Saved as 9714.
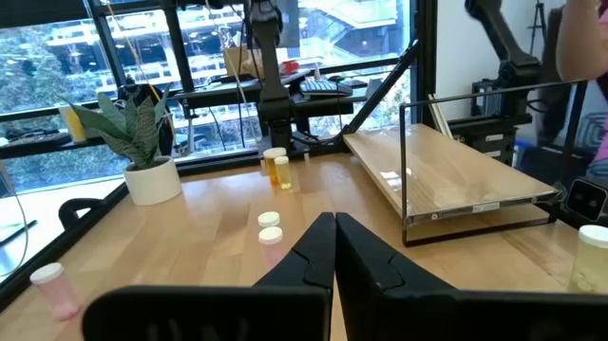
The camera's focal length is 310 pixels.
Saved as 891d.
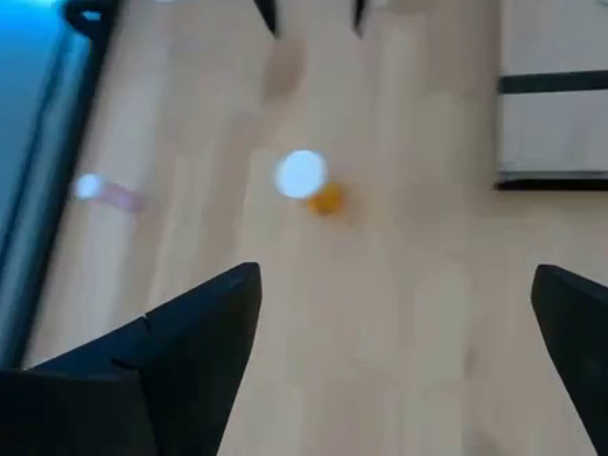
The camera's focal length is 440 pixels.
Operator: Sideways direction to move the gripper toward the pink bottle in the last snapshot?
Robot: left
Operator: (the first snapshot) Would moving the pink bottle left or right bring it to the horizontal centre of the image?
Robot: right
